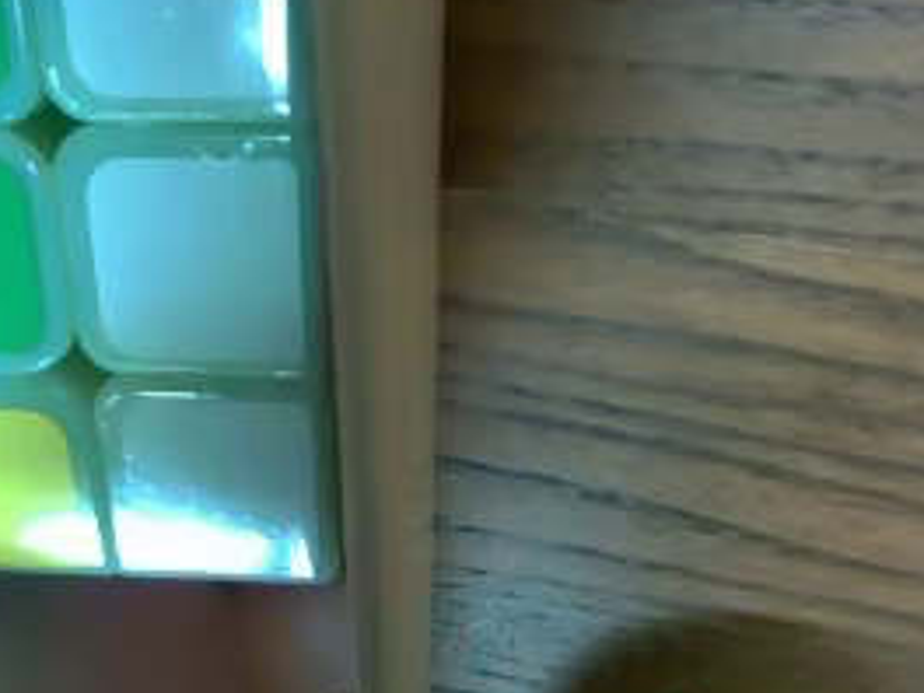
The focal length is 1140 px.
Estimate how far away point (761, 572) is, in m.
0.16
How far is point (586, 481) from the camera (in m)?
0.15
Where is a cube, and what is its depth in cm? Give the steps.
Location: (197, 250)
Endpoints: (71, 250), (320, 250)
Apparent size = 320 - 71 = 249 px
Physical size: about 1.8 cm
Distance = focal length * physical size / apparent size = 1140 * 1.8 / 249 = 8.2 cm
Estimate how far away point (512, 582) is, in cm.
16.0
